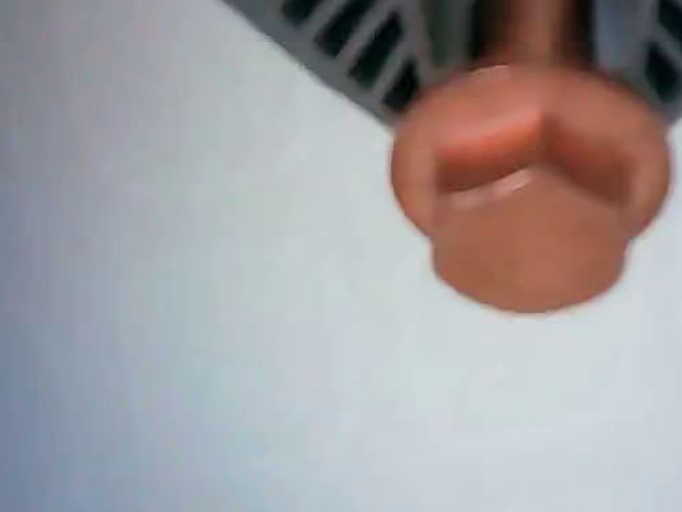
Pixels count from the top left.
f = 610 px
[INFO] lens-to-pixel (666,507) distance (centimeters): 28.2
[INFO] pixel (638,352) camera range (centimeters): 29.5
[INFO] pixel (310,440) depth (centimeters): 30.3
